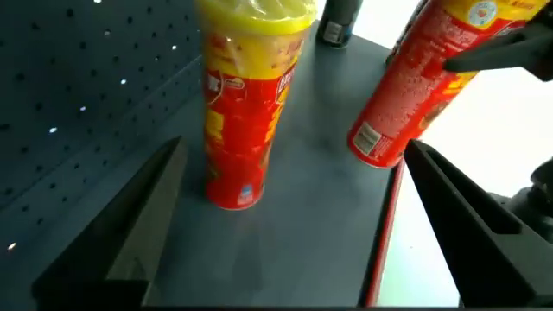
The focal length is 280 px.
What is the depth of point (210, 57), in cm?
16.6
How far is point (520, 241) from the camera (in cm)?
7.5
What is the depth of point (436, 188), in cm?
10.1
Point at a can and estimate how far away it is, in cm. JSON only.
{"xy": [455, 24], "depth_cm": 20.2}
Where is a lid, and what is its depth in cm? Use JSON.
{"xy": [270, 17], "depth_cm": 13.9}
